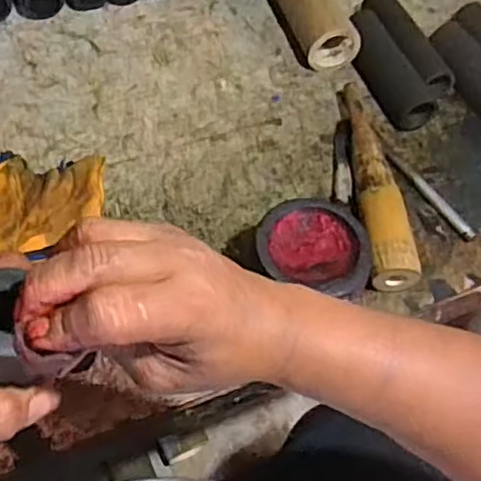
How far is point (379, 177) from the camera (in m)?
0.74
